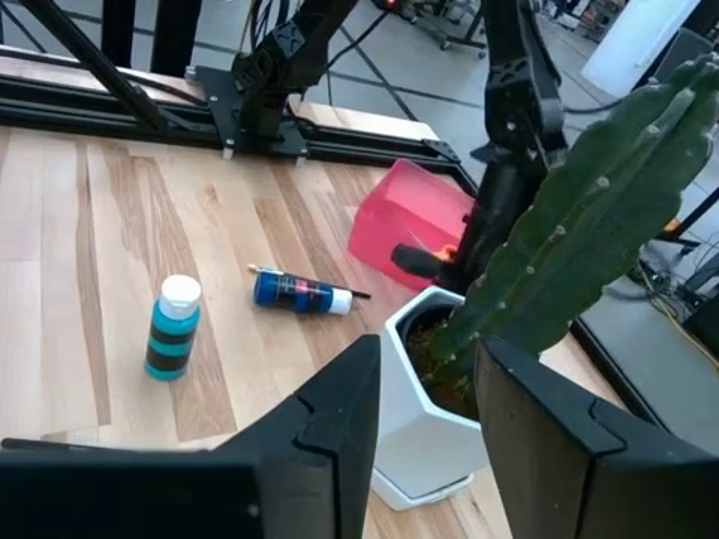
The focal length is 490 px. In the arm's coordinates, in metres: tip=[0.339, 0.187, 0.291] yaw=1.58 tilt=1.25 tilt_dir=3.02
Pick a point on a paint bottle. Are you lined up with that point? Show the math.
Paint bottle: pixel (176, 316)
Where the gripper would land, going straight down: below the image
Offset right in the image ~ -0.089 m
Offset up in the image ~ 0.181 m
Image right, in the arm's axes = (cos(yaw), sin(yaw)) = (cos(1.58), sin(1.58)) = (-0.009, 1.000)
Image up, in the arm's axes = (-sin(yaw), cos(yaw)) = (-1.000, -0.009)
Move = offset right * image right + offset up * image up = -0.089 * (-0.009, 1.000) + 0.181 * (-1.000, -0.009) = (-0.180, -0.091) m
Target = tip + move = (0.339, 0.187) + (-0.180, -0.091) = (0.159, 0.096) m
Distance to move = sqrt((-0.180)**2 + (-0.091)**2) = 0.202 m
Lined up (within 0.02 m)? 0.202 >= 0.02, so no
